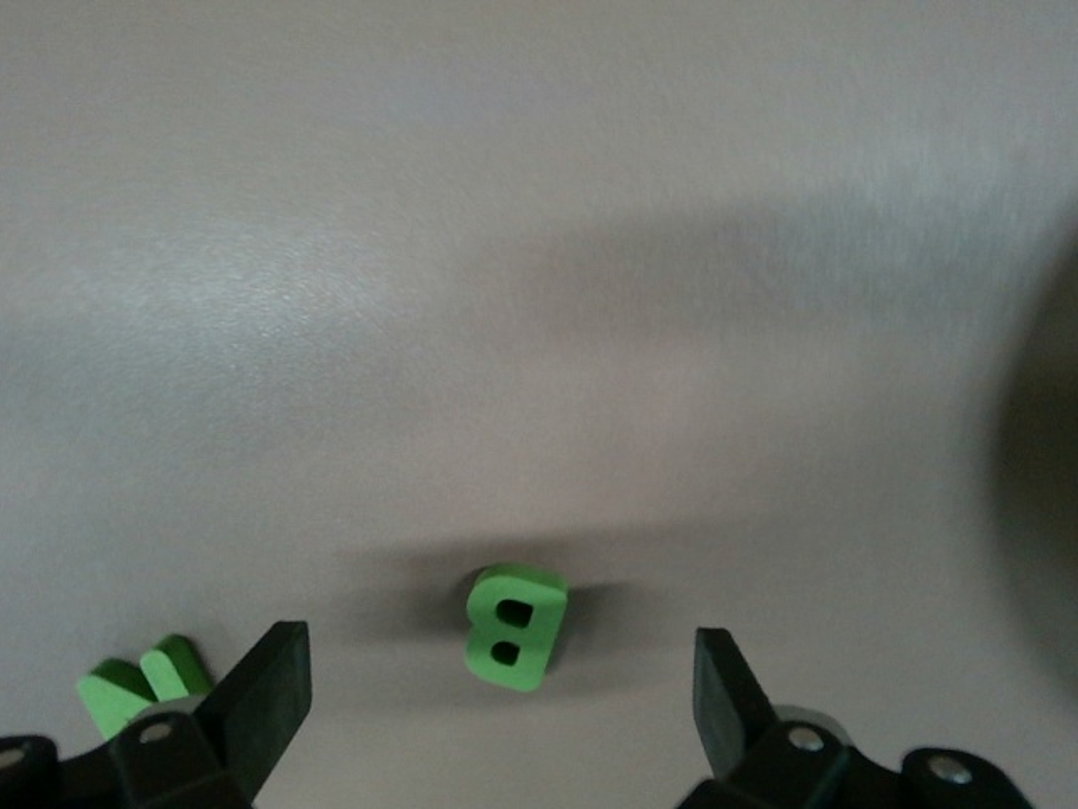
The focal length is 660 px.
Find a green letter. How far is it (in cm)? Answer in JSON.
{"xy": [517, 602], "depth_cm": 17.8}
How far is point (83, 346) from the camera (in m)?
0.170
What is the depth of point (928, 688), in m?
0.180
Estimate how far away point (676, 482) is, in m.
0.171
